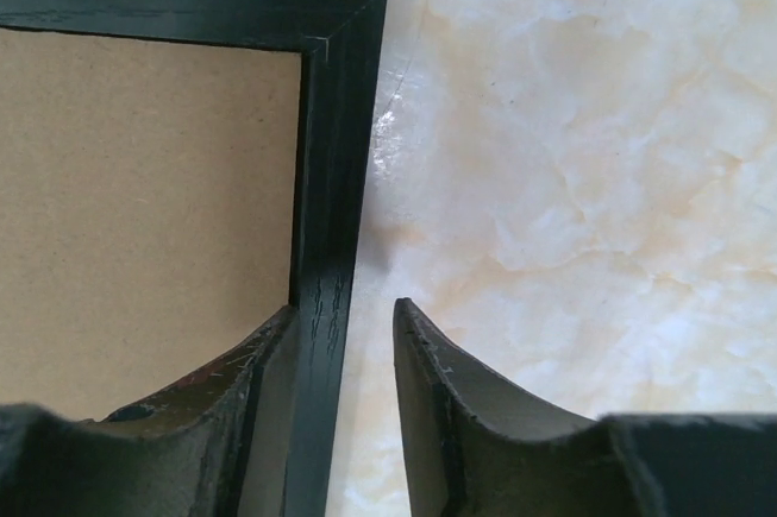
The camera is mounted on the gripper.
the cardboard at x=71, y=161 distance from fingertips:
8.0 cm.
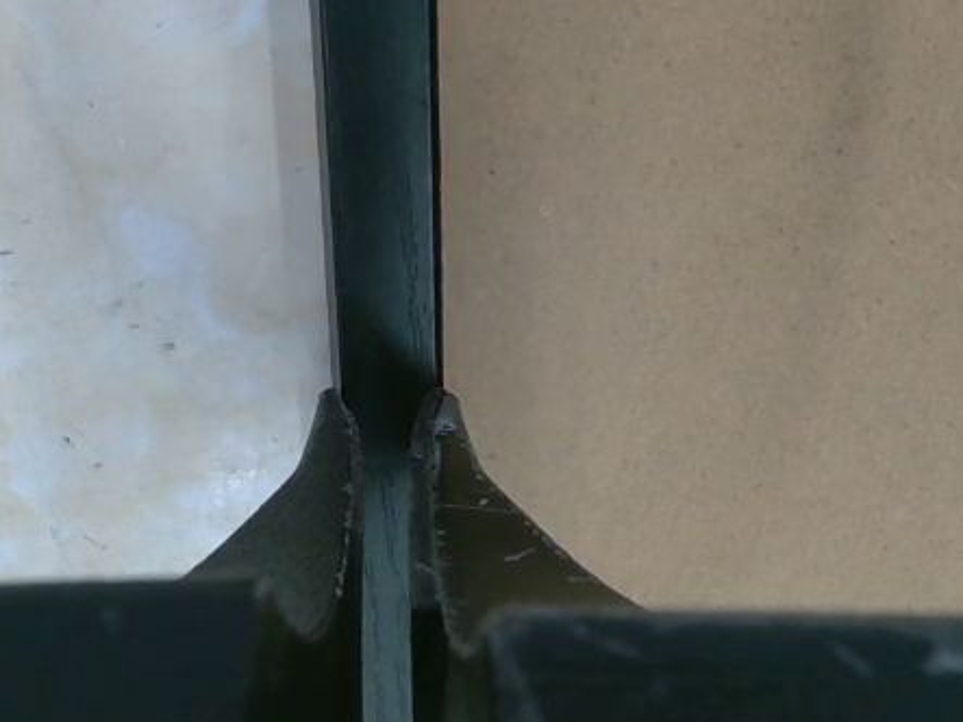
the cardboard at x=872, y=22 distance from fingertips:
10.1 cm.
